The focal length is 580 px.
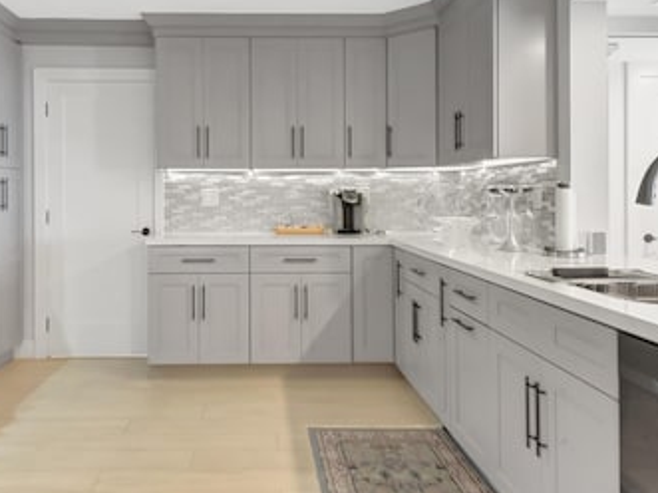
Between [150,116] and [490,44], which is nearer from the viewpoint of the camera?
[490,44]

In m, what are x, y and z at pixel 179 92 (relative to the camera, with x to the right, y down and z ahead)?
(-1.07, -1.10, 3.92)

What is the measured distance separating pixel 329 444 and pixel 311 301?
46.1 inches

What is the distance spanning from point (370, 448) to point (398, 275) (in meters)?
1.27

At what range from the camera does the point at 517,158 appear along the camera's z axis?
10.1ft

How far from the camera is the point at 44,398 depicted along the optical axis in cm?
344

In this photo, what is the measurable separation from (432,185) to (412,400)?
1.68 metres

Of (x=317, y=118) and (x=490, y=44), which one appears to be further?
(x=317, y=118)

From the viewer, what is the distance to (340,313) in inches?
158

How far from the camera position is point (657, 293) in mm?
2170

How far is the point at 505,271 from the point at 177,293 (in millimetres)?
2268

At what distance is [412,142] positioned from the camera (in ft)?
13.5

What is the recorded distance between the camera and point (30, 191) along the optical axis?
4.09 m

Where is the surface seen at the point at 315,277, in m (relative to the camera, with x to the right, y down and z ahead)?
(-0.11, 0.19, 3.97)

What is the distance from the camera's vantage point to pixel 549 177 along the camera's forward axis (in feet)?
10.5

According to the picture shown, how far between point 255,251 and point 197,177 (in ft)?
2.86

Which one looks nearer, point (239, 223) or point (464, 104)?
point (464, 104)

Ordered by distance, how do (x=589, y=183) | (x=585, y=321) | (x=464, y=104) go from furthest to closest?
1. (x=464, y=104)
2. (x=589, y=183)
3. (x=585, y=321)

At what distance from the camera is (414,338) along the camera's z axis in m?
3.59

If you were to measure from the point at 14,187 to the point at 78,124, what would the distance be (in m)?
0.66

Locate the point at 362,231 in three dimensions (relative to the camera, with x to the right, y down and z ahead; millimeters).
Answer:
(233, -131, 4441)

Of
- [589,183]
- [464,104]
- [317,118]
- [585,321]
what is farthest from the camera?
[317,118]

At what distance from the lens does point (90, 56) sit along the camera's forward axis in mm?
4056
